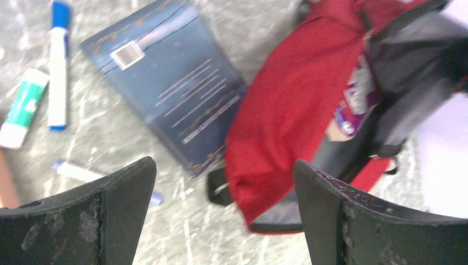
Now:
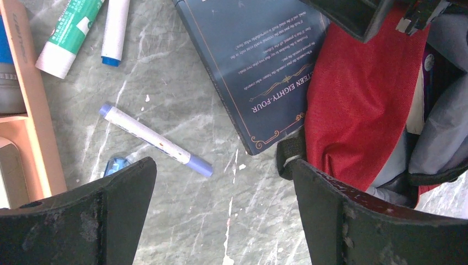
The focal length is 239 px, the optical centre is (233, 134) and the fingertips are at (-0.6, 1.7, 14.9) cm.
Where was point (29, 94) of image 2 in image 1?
out of view
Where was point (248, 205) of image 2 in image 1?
[204, 223]
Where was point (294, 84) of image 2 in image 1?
[217, 114]
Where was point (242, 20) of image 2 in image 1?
[159, 75]
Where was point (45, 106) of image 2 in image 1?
[6, 172]
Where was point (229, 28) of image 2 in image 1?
[150, 83]
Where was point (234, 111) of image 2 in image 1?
[170, 145]
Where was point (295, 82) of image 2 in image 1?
[216, 112]
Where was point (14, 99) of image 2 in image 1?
out of view
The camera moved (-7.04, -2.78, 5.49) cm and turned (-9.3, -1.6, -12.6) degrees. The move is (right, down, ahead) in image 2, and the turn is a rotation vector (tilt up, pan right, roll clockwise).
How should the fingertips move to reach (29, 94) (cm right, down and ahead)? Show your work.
In image 1: out of view, so can't triangulate
Depth ≈ 15.9 cm
Right of the camera ≈ -13.8 cm
Down from the camera ≈ -2.7 cm
From the fingertips = (right, down, depth) − fingertips = (-13.8, -2.7, 15.9) − (-0.6, 1.7, 14.9) = (-13.2, -4.4, 1.0) cm
Would closing now pinch that exact spot? no
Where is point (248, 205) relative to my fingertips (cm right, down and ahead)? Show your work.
In image 1: (204, 223)
Lens distortion: small
With the camera's turn undone = (204, 223) rotated by (9.3, 1.6, 12.6) degrees = (198, 174)
Shift in x = 198 − 248 = -50 px
Pixels from centre = 198 − 233 = -35 px
Depth = (focal length × move right − pixels from centre × move ahead) ÷ shift = (239 × (-7.04) − (-35) × 5.49) ÷ (-50) = (-1682.56 − (-192.15)) ÷ (-50) = -1490.41 ÷ (-50) = 29.8 cm
Right of the camera = (x − centre x) × depth ÷ focal length = (248 − 233) × 29.8 ÷ 239 = 1.9 cm
Down from the camera = (y − centre y) × depth ÷ focal length = (205 − 134) × 29.8 ÷ 239 = 8.9 cm
From the fingertips = (right, down, depth) − fingertips = (1.9, 8.9, 29.8) − (-0.6, 1.7, 14.9) = (2.5, 7.2, 14.9) cm
Would closing now pinch that exact spot? no
